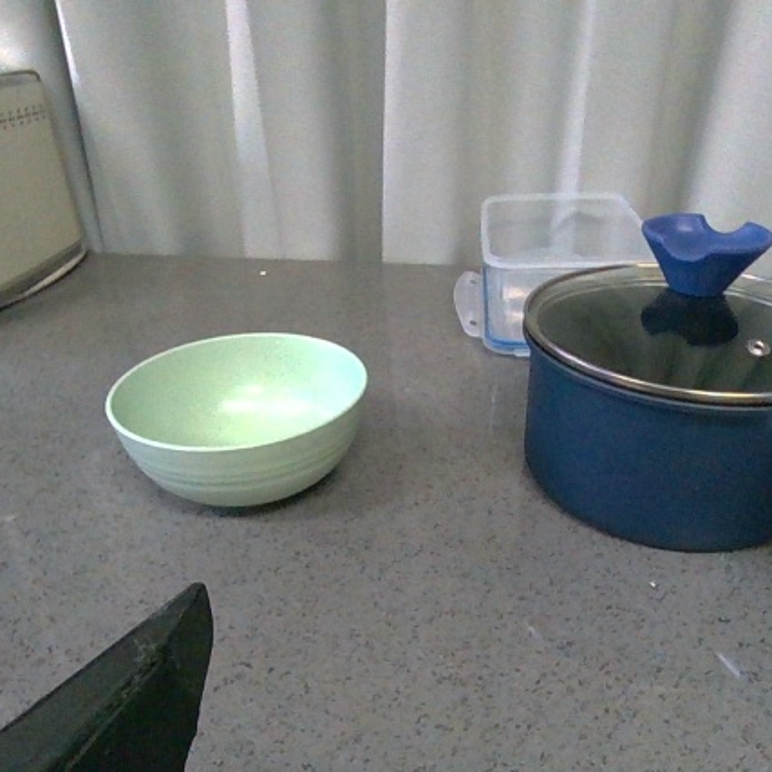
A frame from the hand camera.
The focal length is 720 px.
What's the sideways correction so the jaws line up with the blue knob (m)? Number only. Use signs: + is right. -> +0.115
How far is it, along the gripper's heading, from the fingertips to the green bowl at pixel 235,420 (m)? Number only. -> 0.313
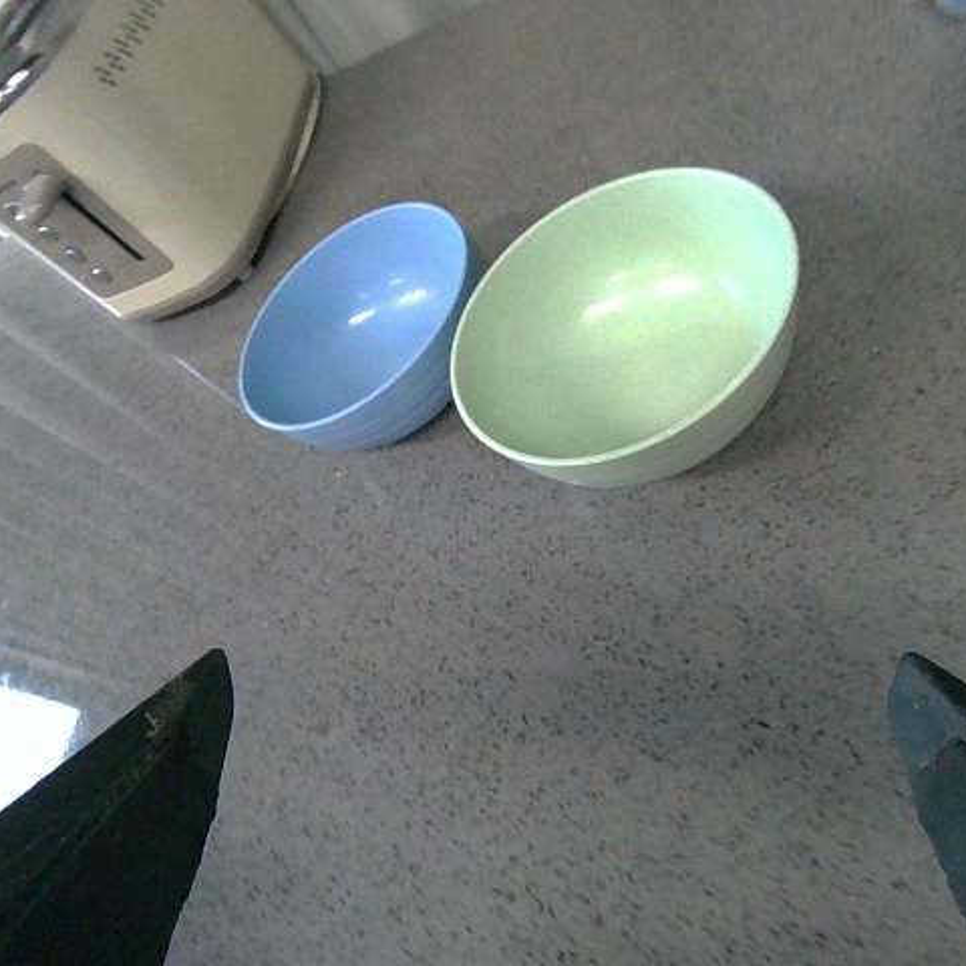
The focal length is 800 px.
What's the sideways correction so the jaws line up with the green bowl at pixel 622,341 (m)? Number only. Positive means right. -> +0.054
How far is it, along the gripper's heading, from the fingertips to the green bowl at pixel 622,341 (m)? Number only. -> 0.262
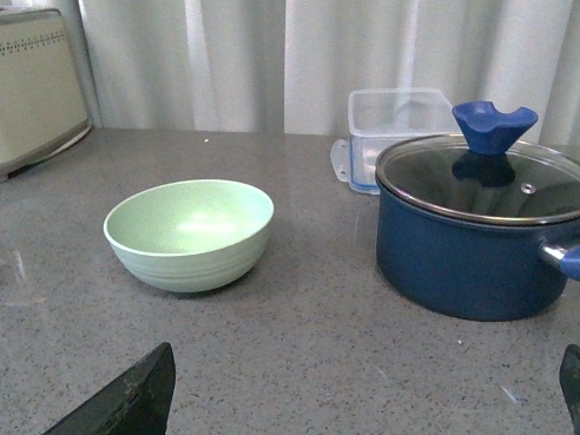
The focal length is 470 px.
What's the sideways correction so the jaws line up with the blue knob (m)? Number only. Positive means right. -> +0.113
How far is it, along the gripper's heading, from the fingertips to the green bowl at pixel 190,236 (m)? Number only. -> 0.314
